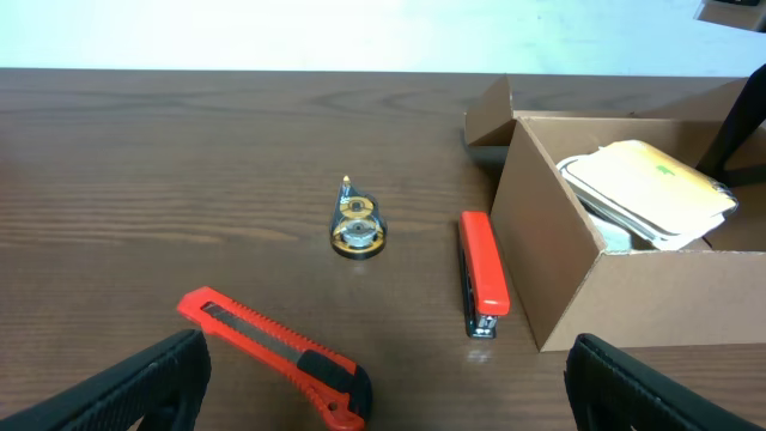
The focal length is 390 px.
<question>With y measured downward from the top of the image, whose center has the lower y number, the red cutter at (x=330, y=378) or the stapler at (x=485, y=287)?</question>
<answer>the stapler</answer>
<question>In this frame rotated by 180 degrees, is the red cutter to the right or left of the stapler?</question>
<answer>right</answer>
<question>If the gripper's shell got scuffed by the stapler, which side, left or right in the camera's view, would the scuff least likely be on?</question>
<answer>left</answer>
